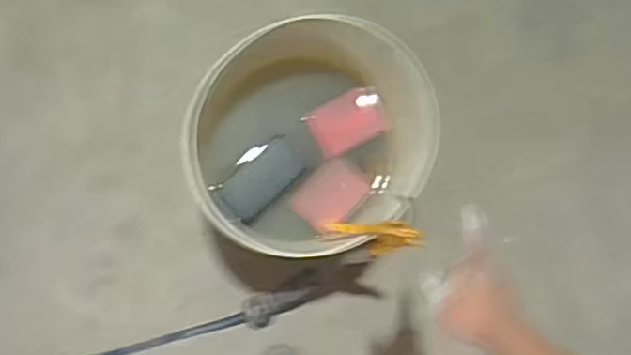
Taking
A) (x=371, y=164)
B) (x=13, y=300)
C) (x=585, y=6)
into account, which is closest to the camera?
(x=371, y=164)

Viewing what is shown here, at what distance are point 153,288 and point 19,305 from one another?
216 millimetres

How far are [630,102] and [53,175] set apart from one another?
107.5 centimetres

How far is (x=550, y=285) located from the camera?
45.80 inches

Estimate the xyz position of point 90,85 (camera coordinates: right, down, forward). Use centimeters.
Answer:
(-38.3, -15.6, 112.0)

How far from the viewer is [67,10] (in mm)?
1108

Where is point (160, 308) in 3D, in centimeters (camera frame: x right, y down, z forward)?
(-26.2, 22.1, 110.9)

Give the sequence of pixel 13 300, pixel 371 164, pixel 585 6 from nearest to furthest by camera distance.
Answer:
1. pixel 371 164
2. pixel 13 300
3. pixel 585 6

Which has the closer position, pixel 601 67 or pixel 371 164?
pixel 371 164

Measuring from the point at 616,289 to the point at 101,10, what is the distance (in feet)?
3.30

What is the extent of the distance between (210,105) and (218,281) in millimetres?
336

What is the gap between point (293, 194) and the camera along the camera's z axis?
0.98m

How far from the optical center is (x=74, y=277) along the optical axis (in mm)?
1097

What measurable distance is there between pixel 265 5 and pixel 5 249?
61.2cm

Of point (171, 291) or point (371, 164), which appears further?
point (171, 291)

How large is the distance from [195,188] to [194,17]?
0.50 metres

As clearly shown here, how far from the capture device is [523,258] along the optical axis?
3.883 ft

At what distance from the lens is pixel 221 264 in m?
1.11

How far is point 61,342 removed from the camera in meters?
1.09

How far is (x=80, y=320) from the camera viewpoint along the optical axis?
109.6 centimetres

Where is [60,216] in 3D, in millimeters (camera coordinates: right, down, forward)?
(-424, 65, 1096)

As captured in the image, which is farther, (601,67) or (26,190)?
(601,67)

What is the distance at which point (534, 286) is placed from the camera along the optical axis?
1.17 metres
